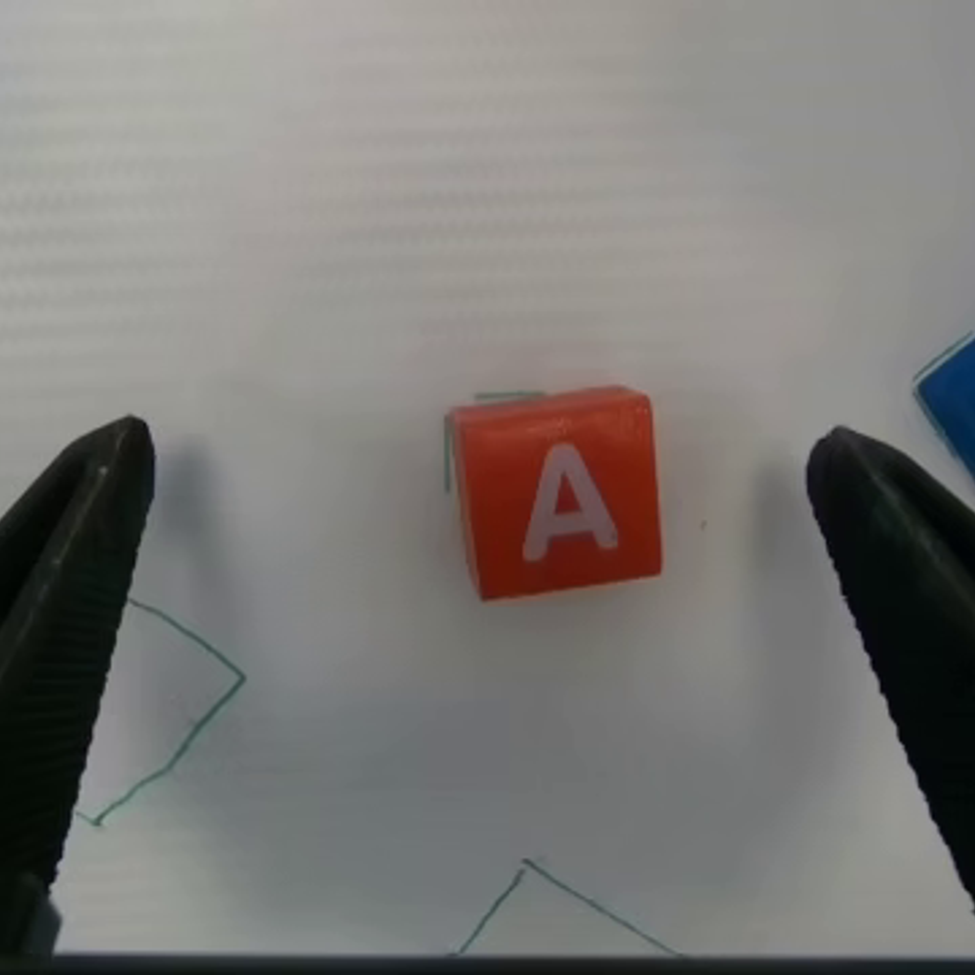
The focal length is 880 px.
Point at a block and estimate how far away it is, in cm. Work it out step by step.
Location: (553, 491)
Opposite edges: (461, 505), (657, 477)
Span in pixels = sqrt((657 - 461)^2 + (505 - 477)^2) = 198 px
Physical span ≈ 3.1 cm
Depth = focal length * physical span / span in pixels = 880 * 3.1 / 198 = 13.8 cm
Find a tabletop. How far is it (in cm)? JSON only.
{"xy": [369, 190], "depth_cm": 13.8}
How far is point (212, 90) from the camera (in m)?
0.133
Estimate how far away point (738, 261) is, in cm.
14.5
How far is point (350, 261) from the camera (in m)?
0.140
